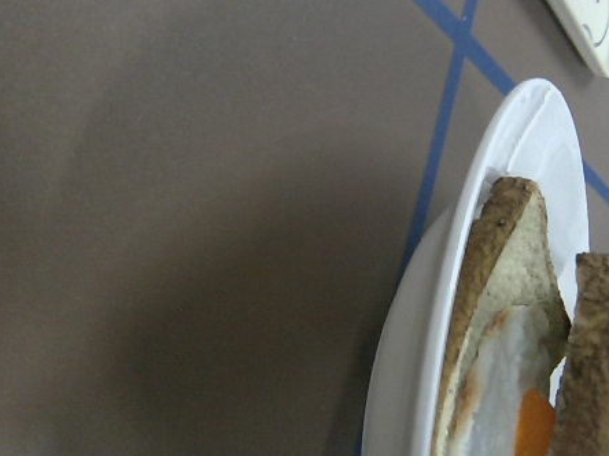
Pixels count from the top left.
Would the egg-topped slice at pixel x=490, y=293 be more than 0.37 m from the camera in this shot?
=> No.
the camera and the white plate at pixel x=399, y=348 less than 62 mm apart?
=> No.
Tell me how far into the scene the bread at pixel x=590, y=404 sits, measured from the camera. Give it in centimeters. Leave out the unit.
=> 17.5
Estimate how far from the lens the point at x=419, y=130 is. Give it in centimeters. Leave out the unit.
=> 23.0
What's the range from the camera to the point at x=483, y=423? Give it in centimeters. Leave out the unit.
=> 16.8
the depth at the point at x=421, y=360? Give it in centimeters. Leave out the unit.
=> 14.4
